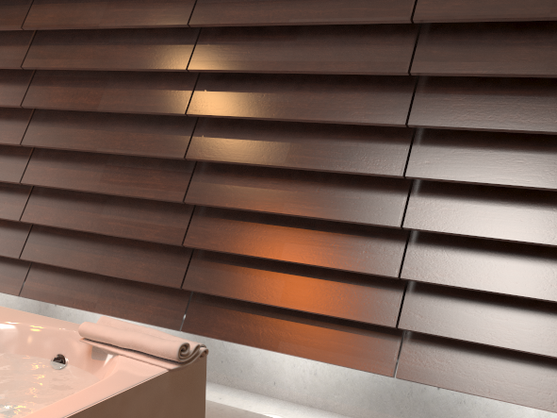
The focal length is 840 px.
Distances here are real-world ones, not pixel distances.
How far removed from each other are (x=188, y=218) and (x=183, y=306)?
1.29 ft

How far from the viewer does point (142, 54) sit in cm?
366

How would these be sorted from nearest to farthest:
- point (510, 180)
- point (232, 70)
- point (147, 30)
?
point (510, 180) → point (232, 70) → point (147, 30)

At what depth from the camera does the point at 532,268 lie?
2.98 meters

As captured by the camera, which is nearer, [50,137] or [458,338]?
[458,338]

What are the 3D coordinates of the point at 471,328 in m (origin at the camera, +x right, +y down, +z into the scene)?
(0.69, 0.43, 3.08)

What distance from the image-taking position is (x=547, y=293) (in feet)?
9.62

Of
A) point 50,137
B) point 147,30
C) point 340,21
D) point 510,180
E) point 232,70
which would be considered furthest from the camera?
point 50,137

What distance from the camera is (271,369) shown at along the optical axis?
12.1 ft

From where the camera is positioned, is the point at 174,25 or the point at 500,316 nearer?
the point at 500,316

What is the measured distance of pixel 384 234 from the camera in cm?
326

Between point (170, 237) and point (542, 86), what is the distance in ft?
5.44

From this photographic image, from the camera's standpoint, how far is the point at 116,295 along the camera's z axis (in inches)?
153

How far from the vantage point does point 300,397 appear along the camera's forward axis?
11.9 feet

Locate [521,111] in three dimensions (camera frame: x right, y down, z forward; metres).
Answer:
(0.83, -0.34, 2.93)

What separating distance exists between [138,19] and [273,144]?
86 cm

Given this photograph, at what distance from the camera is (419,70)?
9.99ft

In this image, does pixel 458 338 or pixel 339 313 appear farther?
pixel 339 313

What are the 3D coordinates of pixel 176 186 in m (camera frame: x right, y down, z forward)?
(-0.45, -0.10, 3.64)

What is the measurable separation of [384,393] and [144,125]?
1550 millimetres

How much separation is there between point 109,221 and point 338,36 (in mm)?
1382

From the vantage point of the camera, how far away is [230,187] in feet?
11.6

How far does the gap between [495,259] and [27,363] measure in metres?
1.64
